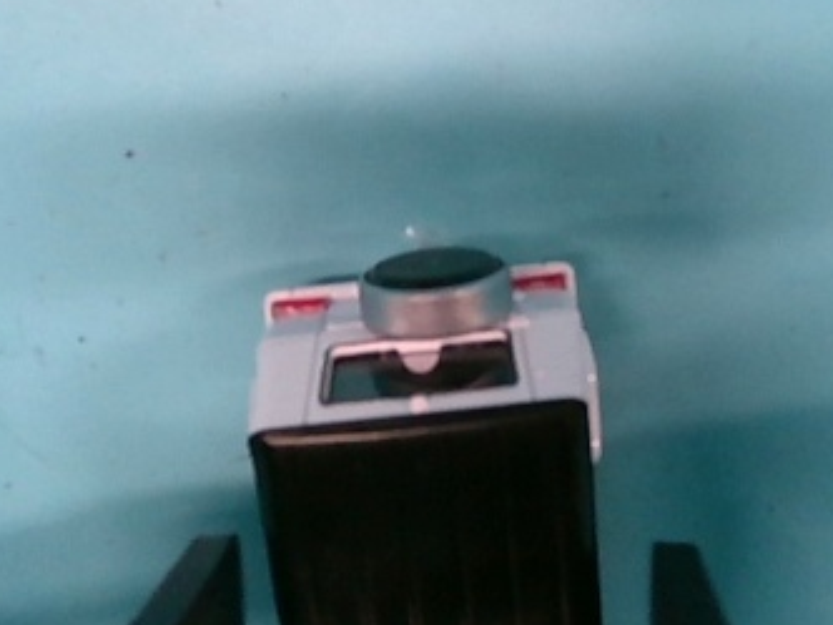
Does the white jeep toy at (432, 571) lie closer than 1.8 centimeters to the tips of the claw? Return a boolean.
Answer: false
